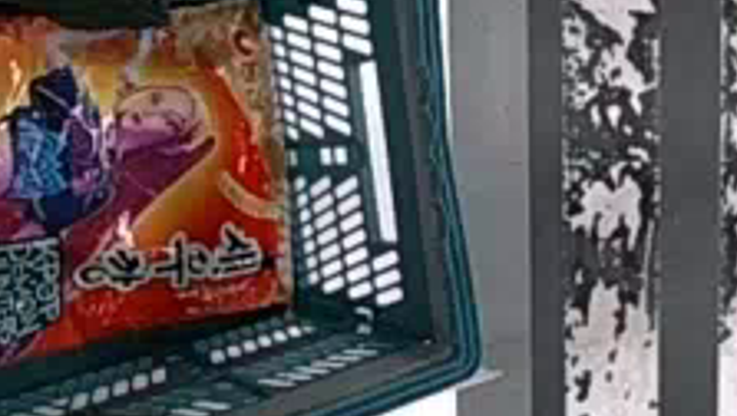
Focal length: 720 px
(1) camera to the spot at (606, 54) longer than camera to the purple-printed snack bag at (127, 160)? True or false?
Solution: true
(2) I want to know how far the green-blue crate at (437, 160) is from the camera. (Unit: centimetres) Leave out the unit.
Solution: 31.2
(3) Judging by depth only, is the spot at (619, 407) nearer to the viewer than the spot at (186, 110)? True or false?
Solution: false
(4) depth from camera for the spot at (712, 196)
(Unit: centimetres) Leave out the unit.
Solution: 209.6
(5) does the spot at (173, 41) sit closer to the lens than the spot at (391, 21) does
True or false?
Solution: false
